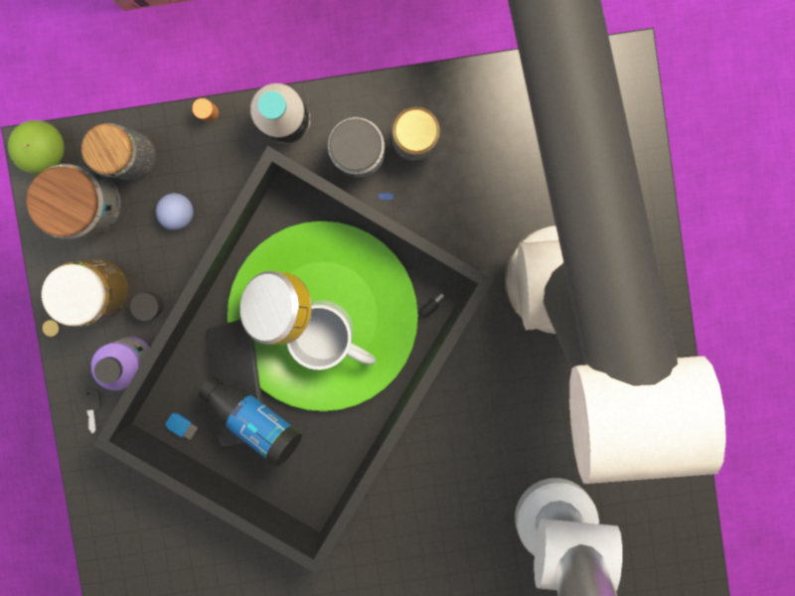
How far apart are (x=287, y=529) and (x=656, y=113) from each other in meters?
0.685

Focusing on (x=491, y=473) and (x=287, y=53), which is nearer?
(x=491, y=473)

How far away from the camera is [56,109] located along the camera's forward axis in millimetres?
2292

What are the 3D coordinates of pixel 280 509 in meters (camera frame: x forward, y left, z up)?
(1.415, 0.148, -0.268)

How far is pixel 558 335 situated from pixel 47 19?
5.100 feet

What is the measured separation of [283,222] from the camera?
4.564 ft

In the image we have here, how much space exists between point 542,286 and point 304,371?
1.085 ft

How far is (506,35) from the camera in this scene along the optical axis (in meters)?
2.288

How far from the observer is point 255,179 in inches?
50.04

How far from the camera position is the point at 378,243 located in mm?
1376

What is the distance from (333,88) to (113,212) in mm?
309

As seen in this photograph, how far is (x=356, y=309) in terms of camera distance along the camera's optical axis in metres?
1.395

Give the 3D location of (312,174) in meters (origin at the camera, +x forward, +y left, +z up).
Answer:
(1.271, 0.097, 0.141)

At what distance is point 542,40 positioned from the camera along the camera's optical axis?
3.051 ft

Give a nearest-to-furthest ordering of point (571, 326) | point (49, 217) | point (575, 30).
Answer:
point (575, 30) → point (571, 326) → point (49, 217)

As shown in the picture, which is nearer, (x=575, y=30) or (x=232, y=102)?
(x=575, y=30)

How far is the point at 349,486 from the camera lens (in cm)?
138.9
